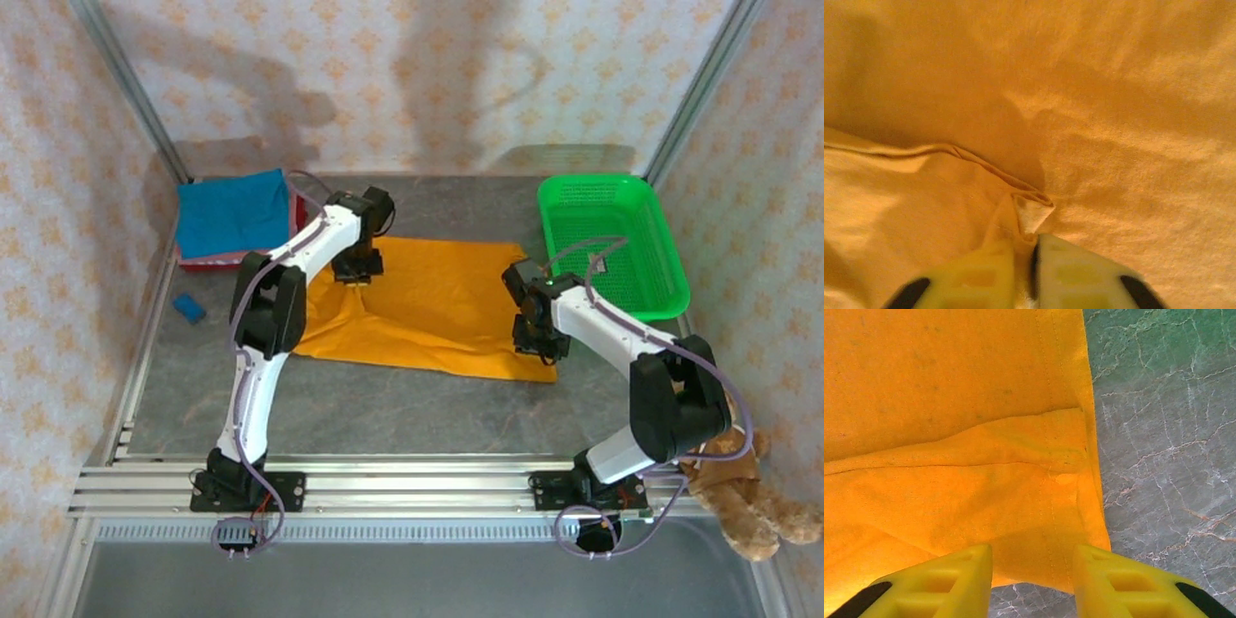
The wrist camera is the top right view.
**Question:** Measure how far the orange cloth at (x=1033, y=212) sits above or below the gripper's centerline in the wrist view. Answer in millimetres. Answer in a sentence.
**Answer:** Moving 5 mm up aligns it.

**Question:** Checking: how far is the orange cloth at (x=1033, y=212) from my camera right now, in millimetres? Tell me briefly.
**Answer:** Roughly 105 mm from the viewpoint.

